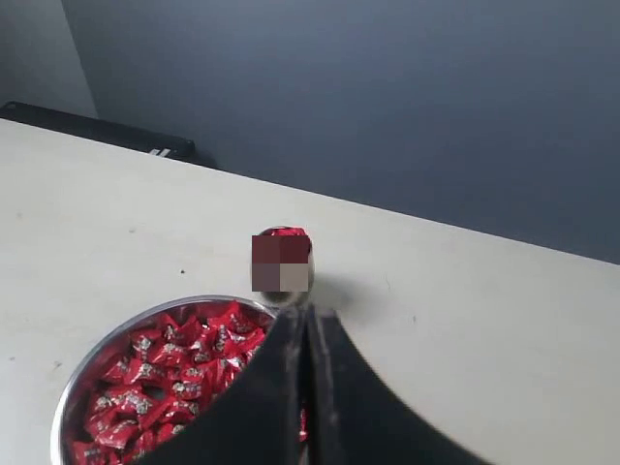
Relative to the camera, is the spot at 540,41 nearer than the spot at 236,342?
nope
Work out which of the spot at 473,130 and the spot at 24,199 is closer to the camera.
the spot at 24,199
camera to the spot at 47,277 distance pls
58.7 cm
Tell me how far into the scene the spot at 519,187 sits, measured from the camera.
91.3 cm
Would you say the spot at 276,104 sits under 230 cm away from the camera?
yep
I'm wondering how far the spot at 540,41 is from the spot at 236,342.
64.2 cm
